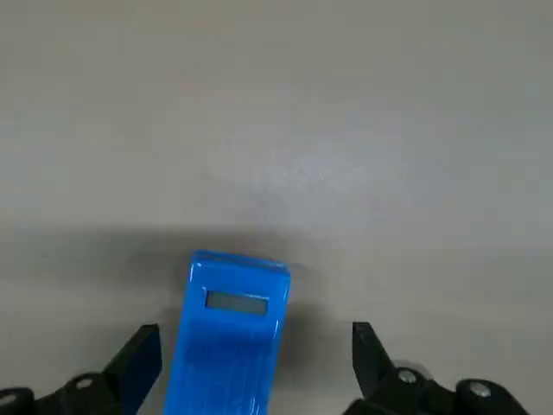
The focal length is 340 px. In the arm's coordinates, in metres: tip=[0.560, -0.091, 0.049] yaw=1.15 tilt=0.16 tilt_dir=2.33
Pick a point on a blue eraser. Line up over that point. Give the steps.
Blue eraser: pixel (227, 337)
Going straight down, the gripper lands at: (259, 318)
Offset right in the picture ≈ -0.017 m
Offset up in the picture ≈ -0.010 m
Picture right, in the arm's axes = (cos(yaw), sin(yaw)) = (cos(1.15), sin(1.15)) = (0.408, 0.913)
Picture up, in the arm's axes = (-sin(yaw), cos(yaw)) = (-0.913, 0.408)
Move = offset right · picture right + offset up · picture up = -0.017 · (0.408, 0.913) + (-0.010) · (-0.913, 0.408) = (0.002, -0.020) m
Target = tip + move = (0.560, -0.091) + (0.002, -0.020) = (0.562, -0.111) m
Length of the move = √(0.002² + (-0.020)²) = 0.02010 m
Lined up before the move (within 0.02 m)? 0.02010 ≥ 0.02, so no
